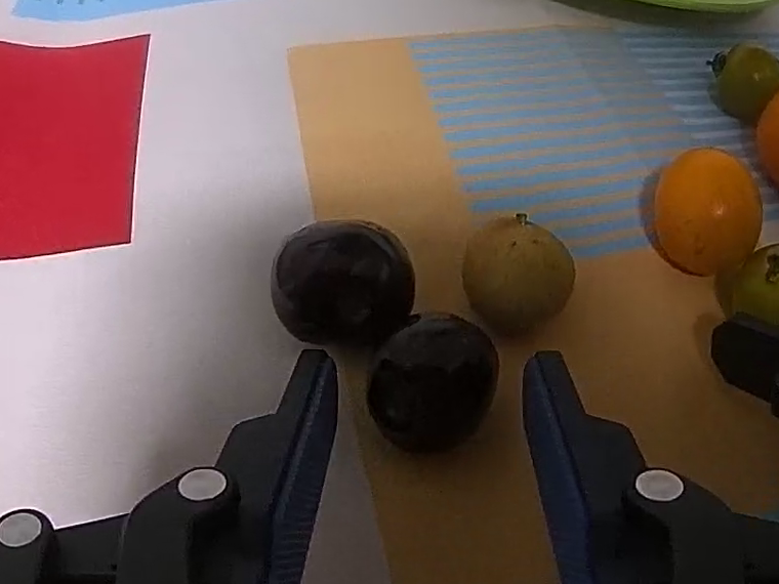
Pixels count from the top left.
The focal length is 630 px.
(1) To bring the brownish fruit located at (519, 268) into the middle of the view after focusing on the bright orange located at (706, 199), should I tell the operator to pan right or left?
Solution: Left.
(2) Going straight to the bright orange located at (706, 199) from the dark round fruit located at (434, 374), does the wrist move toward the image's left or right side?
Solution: Right.
